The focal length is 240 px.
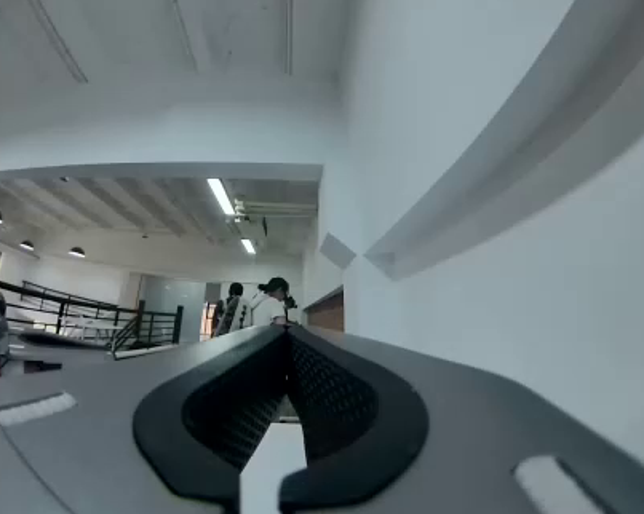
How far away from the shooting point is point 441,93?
19.67 inches

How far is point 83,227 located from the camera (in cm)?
542.3

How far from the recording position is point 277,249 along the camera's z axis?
637.1 cm

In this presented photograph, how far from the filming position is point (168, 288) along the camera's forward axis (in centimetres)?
603.3

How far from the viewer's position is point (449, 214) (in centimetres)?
76.1

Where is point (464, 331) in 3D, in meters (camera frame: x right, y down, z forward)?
(0.435, 0.236, 0.709)

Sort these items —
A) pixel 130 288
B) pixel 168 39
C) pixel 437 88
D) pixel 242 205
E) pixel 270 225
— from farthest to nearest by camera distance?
pixel 130 288
pixel 270 225
pixel 242 205
pixel 168 39
pixel 437 88

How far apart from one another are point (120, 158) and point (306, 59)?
1.636 metres

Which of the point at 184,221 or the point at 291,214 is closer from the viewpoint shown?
the point at 291,214

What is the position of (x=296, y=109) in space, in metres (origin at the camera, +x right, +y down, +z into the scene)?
(-0.165, -1.082, 1.554)

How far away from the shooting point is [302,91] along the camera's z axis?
161.1cm

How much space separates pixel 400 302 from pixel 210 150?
1.456 m

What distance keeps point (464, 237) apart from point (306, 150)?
3.715 feet

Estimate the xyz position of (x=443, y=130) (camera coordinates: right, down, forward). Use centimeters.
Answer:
(31.0, -29.8, 52.2)

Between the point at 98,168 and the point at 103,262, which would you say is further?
the point at 103,262

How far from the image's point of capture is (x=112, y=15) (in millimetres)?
862

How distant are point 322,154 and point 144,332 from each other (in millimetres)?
6914

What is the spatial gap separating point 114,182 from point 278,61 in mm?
3914

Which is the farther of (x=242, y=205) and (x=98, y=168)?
(x=242, y=205)

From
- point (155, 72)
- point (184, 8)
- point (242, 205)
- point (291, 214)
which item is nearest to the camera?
point (184, 8)

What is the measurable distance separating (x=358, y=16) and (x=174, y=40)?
1553 millimetres

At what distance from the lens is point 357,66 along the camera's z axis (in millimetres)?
1162

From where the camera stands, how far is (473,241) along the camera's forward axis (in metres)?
0.664
